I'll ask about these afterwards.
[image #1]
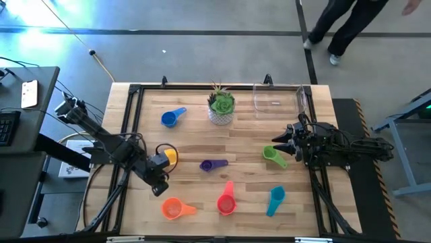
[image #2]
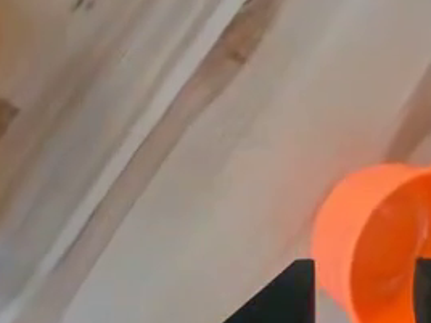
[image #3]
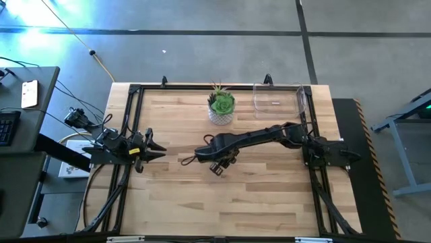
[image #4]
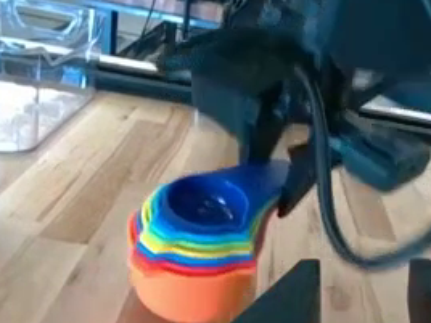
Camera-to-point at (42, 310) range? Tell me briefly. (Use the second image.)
Somewhere near 24 centimeters.
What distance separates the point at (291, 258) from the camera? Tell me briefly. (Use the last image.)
Somewhere near 44 centimeters.
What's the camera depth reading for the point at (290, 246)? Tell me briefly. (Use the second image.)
That's 26 centimeters.
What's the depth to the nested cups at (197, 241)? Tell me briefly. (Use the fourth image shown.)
Estimated at 30 centimeters.
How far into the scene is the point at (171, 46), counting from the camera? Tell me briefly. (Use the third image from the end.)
Maybe 23 centimeters.
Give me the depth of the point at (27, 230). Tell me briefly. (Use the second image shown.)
The depth is 23 centimeters.
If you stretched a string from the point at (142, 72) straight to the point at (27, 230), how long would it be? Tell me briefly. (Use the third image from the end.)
It's about 8 centimeters.
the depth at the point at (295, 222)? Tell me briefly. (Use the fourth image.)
It's roughly 49 centimeters from the lens.
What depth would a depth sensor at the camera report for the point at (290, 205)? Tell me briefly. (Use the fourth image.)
Roughly 36 centimeters from the viewpoint.
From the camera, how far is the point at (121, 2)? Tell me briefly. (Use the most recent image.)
195 centimeters.
